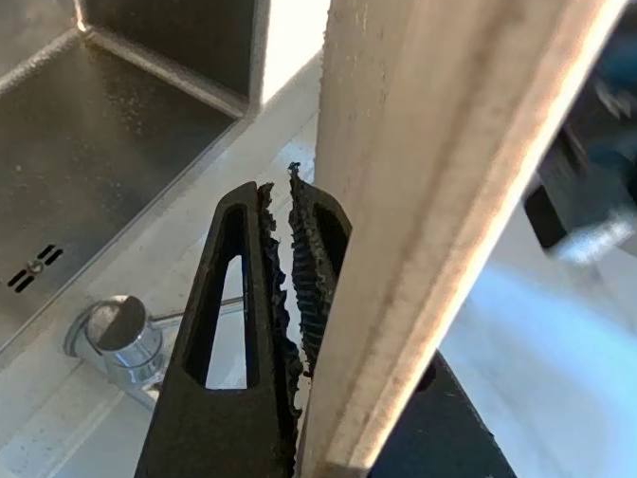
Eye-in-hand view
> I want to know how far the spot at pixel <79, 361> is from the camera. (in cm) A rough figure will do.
It's about 51 centimetres away.
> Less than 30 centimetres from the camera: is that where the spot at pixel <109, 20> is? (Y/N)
N.
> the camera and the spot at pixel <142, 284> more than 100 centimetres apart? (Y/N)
N.
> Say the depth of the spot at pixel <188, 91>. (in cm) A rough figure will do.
Estimated at 60 centimetres.
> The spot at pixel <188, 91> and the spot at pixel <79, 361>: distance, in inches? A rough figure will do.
Around 11 inches.
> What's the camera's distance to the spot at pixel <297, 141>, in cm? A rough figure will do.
About 72 centimetres from the camera.
